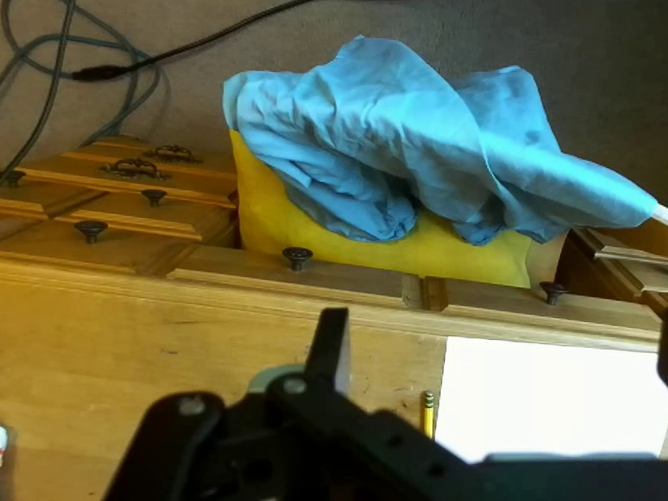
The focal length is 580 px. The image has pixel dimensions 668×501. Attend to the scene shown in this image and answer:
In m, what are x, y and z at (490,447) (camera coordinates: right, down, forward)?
(0.149, 0.189, 0.537)

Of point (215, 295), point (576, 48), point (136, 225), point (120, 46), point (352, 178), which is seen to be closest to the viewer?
point (215, 295)

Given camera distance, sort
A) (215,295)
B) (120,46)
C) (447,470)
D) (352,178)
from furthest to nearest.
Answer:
(120,46) → (352,178) → (215,295) → (447,470)

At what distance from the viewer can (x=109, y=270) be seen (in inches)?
21.90

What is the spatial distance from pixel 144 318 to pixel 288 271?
0.470ft

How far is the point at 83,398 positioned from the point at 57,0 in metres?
0.916

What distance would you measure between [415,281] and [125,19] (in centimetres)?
87.6

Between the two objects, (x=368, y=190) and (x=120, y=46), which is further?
(x=120, y=46)

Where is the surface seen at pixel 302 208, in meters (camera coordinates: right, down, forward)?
(-0.038, -0.053, 0.740)

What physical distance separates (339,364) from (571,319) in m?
0.456

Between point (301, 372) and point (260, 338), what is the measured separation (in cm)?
41.4

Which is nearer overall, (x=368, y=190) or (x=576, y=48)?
(x=368, y=190)

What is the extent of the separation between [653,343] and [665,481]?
1.592 ft

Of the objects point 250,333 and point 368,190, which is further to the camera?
point 368,190

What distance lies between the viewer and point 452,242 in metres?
0.726

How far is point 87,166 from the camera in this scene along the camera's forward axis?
98.7 cm

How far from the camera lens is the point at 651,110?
109.9 centimetres

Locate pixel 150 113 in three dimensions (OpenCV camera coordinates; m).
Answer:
(-0.368, -0.278, 1.229)

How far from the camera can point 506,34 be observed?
1.084 meters

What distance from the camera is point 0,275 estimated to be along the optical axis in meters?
0.545

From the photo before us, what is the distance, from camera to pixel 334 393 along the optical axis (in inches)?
4.53

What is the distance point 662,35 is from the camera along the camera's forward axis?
3.437 feet

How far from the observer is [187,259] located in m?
0.608
